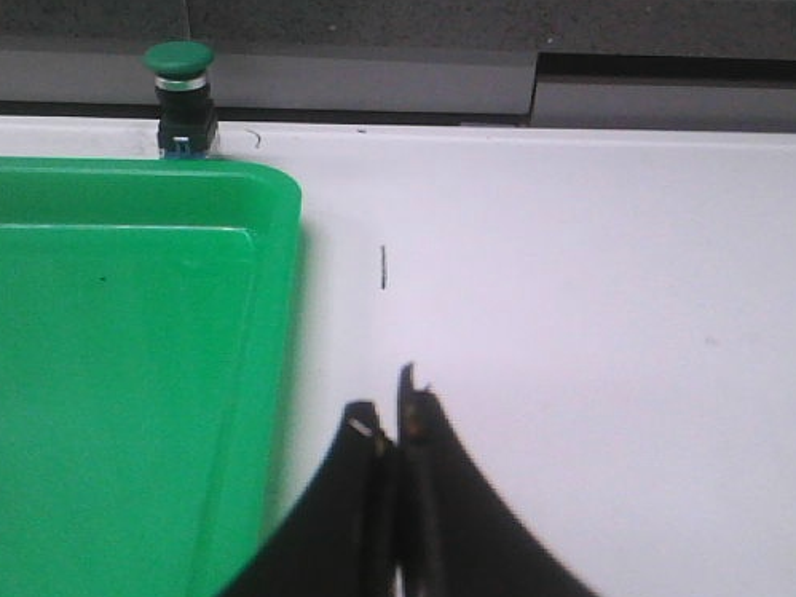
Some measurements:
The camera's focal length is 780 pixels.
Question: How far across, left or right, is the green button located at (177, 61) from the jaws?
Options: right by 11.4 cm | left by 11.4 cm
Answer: left by 11.4 cm

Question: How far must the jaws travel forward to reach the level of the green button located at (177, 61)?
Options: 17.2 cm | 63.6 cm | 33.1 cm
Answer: 33.1 cm

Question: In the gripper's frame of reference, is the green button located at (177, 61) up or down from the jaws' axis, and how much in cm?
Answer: Up by 1.4 cm

